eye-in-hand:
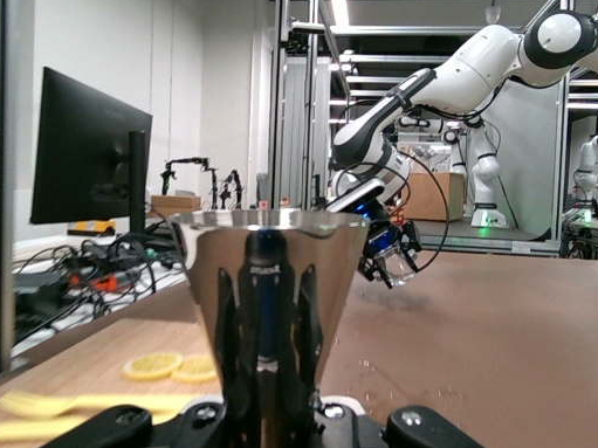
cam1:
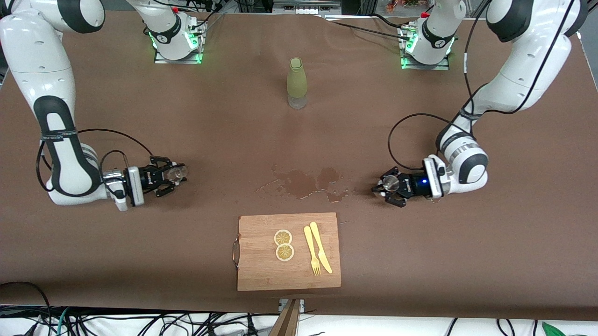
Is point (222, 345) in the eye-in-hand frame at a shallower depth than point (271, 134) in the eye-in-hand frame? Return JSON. {"answer": true}
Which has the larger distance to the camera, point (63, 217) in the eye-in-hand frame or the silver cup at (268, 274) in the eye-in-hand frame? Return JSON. {"answer": "point (63, 217) in the eye-in-hand frame"}
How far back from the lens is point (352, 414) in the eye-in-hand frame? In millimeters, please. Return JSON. {"answer_mm": 120}
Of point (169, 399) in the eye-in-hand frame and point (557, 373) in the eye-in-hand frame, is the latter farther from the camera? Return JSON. {"answer": true}
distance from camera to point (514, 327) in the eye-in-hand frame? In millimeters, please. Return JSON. {"answer_mm": 687}
